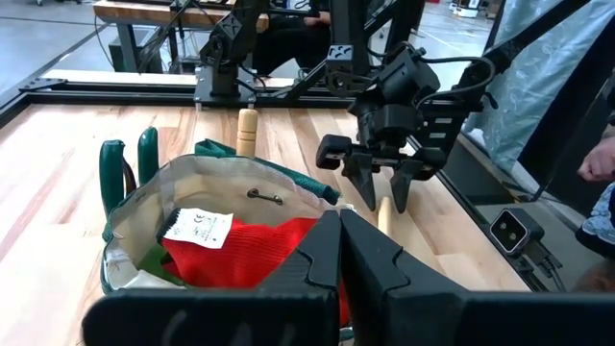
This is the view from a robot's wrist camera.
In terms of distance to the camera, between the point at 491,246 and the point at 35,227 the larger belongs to the point at 491,246.
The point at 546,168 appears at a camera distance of 80.6 inches.
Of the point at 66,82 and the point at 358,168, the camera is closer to the point at 358,168.
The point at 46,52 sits 112.9 inches from the camera.
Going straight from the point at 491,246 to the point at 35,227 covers 22.8 inches.
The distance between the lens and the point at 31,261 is 13.0 inches.
